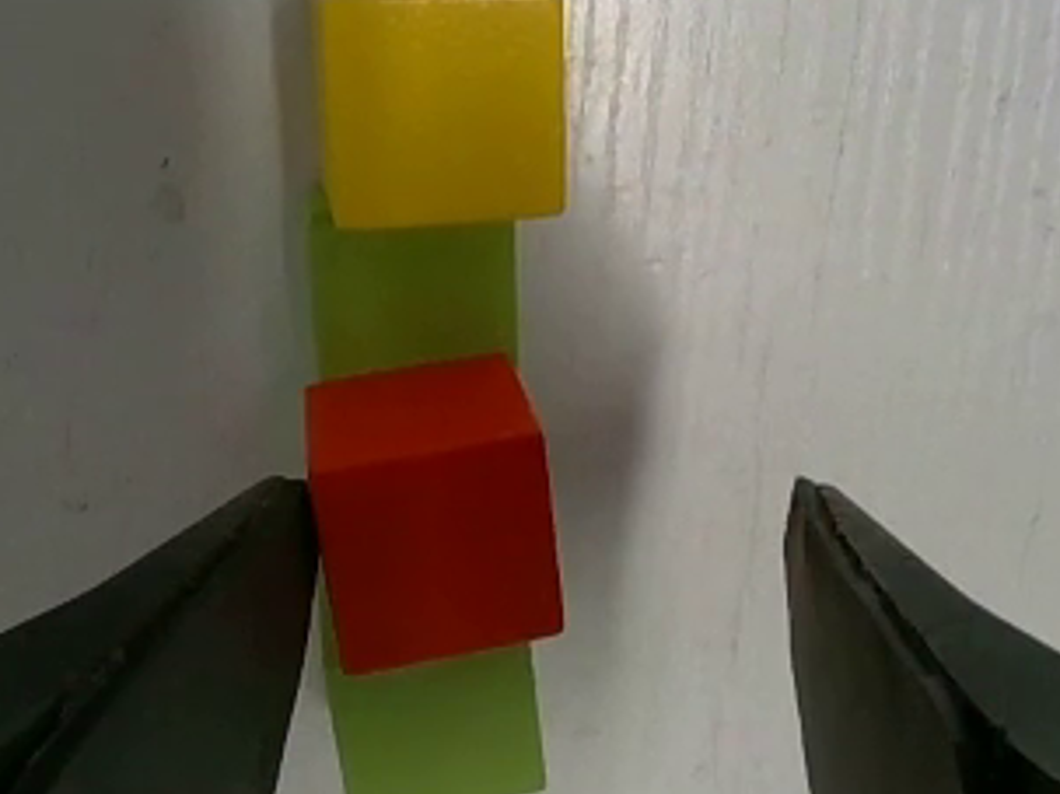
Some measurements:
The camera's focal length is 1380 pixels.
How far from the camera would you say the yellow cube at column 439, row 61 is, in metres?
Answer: 0.141 metres
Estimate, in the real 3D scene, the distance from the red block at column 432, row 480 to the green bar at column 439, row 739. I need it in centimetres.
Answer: 4.2 centimetres
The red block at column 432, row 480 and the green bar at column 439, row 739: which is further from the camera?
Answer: the green bar
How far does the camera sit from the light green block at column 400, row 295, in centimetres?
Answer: 15.9 centimetres
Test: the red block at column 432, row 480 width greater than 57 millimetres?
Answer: no
